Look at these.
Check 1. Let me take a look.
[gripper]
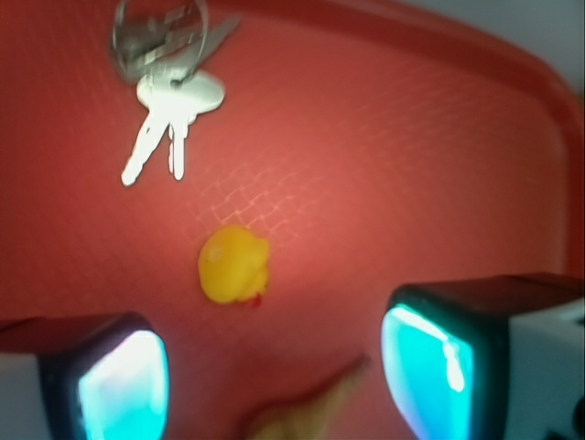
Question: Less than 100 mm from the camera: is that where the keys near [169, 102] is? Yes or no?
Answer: No

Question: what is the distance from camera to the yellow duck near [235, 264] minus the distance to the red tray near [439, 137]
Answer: Approx. -39 mm

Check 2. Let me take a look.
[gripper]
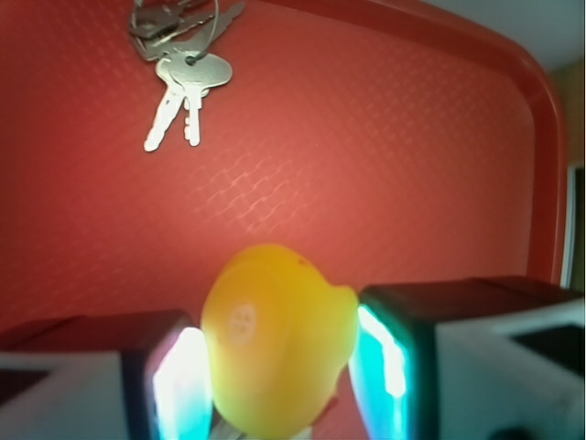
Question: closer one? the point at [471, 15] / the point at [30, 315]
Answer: The point at [30, 315]

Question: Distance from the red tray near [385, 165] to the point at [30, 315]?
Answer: Approx. 211 mm

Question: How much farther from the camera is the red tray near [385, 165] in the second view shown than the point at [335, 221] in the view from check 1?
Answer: 29 mm

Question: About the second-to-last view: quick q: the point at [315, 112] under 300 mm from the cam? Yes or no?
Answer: Yes

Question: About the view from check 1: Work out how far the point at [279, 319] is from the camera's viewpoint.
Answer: Approx. 142 mm

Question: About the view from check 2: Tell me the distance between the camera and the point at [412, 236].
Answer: Approx. 182 mm

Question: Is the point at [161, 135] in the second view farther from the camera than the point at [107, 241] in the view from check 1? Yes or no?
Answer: Yes

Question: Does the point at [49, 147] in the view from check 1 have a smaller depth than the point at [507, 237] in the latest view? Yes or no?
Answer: Yes

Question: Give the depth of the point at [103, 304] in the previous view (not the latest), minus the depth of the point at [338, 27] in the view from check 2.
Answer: -44 mm

